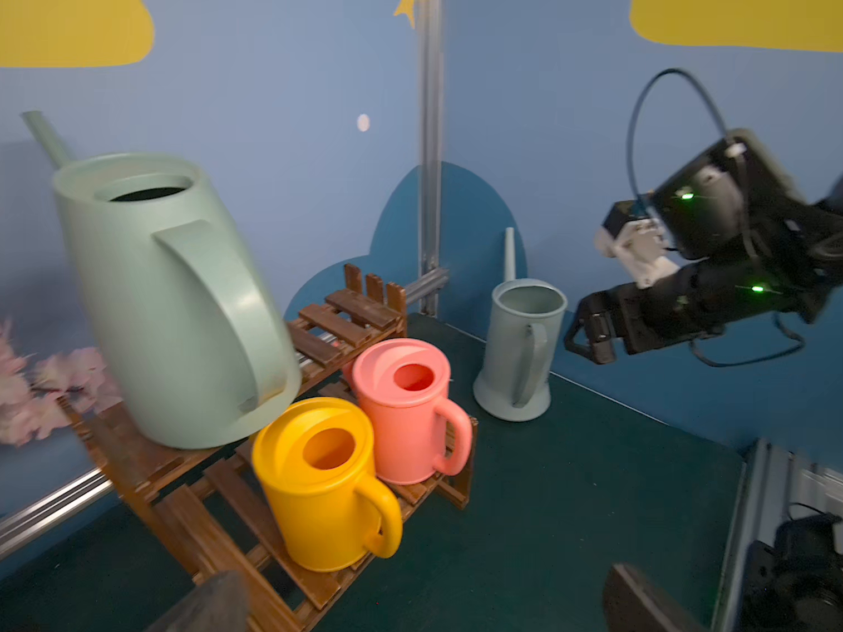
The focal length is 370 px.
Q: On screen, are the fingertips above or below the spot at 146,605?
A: Above
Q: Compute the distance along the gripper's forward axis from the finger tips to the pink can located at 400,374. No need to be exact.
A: Approx. 0.25 metres
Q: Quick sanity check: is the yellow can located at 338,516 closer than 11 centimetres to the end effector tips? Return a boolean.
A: False
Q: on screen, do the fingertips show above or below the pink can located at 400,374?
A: Below
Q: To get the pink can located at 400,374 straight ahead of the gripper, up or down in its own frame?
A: Down
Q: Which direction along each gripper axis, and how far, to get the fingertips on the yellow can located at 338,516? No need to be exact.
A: Left by 0.07 metres, down by 0.15 metres and forward by 0.14 metres
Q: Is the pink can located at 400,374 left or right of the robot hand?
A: Left
